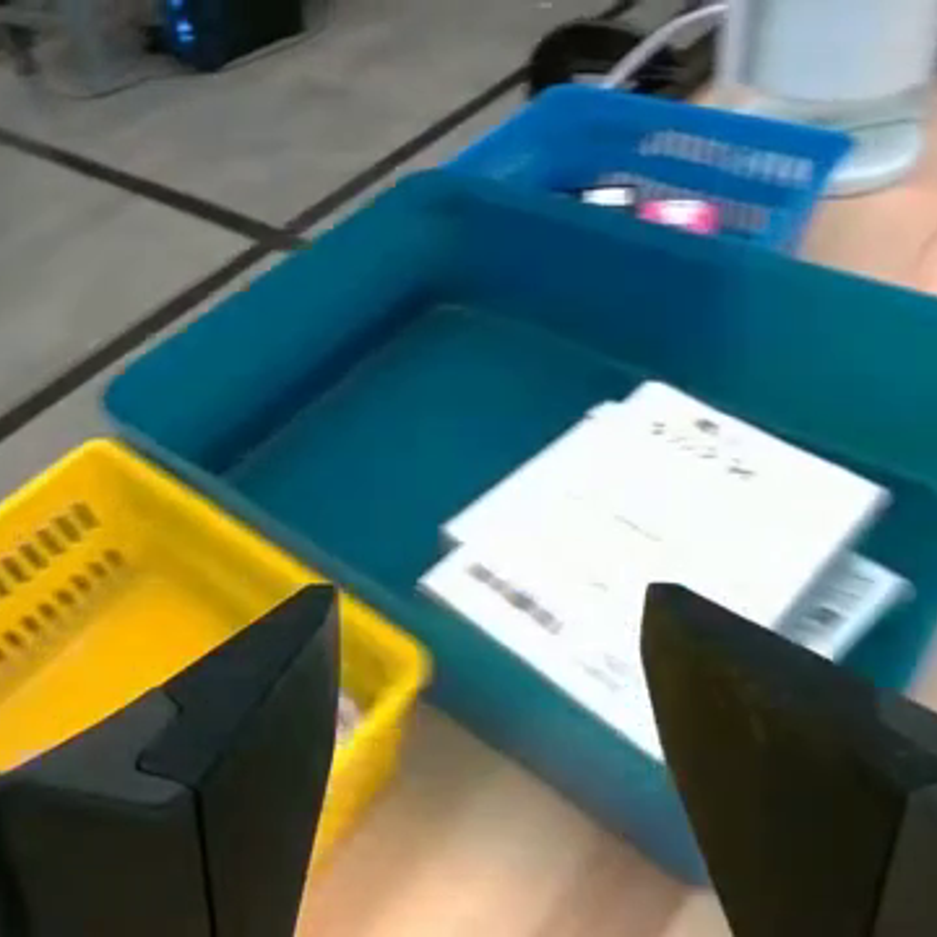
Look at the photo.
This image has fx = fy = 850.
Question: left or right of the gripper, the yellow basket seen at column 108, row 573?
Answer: left

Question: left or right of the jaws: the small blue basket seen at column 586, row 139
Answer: right

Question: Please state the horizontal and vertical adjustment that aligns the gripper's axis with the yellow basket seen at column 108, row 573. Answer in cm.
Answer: 12 cm to the left / 8 cm down

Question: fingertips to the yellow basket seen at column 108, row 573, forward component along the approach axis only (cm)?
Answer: 17 cm

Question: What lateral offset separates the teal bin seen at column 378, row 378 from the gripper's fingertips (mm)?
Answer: 30 mm to the left

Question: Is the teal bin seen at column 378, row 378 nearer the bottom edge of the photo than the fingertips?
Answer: no

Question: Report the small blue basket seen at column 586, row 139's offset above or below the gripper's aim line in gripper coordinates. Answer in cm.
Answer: 7 cm up

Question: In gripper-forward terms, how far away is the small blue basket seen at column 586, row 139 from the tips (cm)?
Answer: 36 cm

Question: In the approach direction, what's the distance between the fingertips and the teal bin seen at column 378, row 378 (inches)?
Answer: 10 in

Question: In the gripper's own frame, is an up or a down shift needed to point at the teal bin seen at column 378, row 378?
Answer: down

